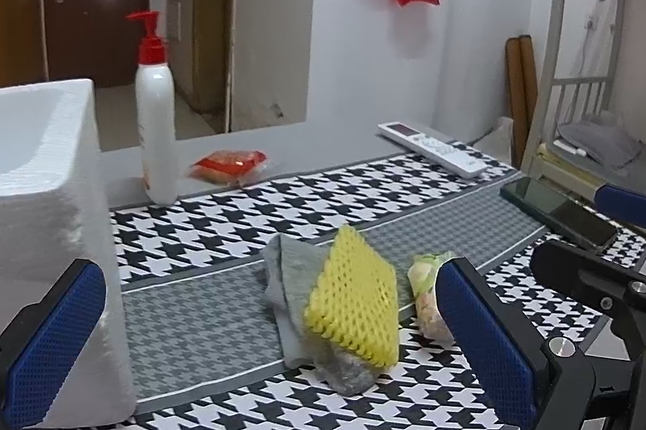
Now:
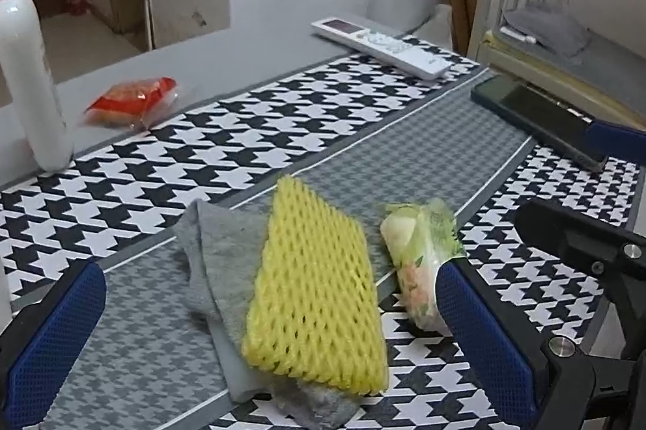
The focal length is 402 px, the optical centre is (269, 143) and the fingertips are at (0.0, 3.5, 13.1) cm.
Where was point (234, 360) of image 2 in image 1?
[292, 336]
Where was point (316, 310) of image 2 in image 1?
[355, 304]
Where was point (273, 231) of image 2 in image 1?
[333, 253]
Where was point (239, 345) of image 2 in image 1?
[298, 322]
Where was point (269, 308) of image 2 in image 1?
[325, 291]
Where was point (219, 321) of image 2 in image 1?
[286, 310]
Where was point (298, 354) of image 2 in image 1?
[339, 323]
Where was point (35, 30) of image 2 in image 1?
[171, 95]
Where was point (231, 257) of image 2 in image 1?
[300, 271]
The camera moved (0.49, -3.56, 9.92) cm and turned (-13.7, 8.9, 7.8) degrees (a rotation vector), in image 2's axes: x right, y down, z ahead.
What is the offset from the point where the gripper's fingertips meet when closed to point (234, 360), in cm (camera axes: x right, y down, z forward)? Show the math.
In image 1: (292, 336)
Lens distortion: significant, but it mostly cancels in the depth
Corrected for the turn = (292, 336) rotated by (13.7, -8.9, -7.8) degrees = (248, 228)
Disparity in y = 228 - 360 = -132 px
Pixels from centre = 228 - 143 = 85 px
Depth = (focal length * move down - pixels from centre * move ahead) / disparity = (402 * (-3.56) - 85 * 9.92) / (-132) = (-1431.12 - 843.2) / (-132) = -2274.32 / (-132) = 17.2 cm
Right of the camera ~ -1.7 cm
Down from the camera ~ 10.4 cm
Offset = (right, down, depth) - fingertips = (-1.7, 10.4, 17.2) - (0.0, 3.5, 13.1) = (-1.7, 6.9, 4.1) cm
Would closing now pinch that exact spot? no
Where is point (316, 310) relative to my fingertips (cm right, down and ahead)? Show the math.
In image 1: (355, 304)
Lens distortion: significant, but it mostly cancels in the depth
Corrected for the turn = (355, 304) rotated by (13.7, -8.9, -7.8) degrees = (301, 190)
Disparity in y = 190 - 310 = -120 px
Pixels from centre = 190 - 143 = 47 px
Depth = (focal length * move down - pixels from centre * move ahead) / disparity = (402 * (-3.56) - 47 * 9.92) / (-120) = (-1431.12 - 466.24) / (-120) = -1897.36 / (-120) = 15.8 cm
Right of the camera ~ 2.0 cm
Down from the camera ~ 7.0 cm
Offset = (right, down, depth) - fingertips = (2.0, 7.0, 15.8) - (0.0, 3.5, 13.1) = (2.0, 3.5, 2.7) cm
Would closing now pinch that exact spot? no
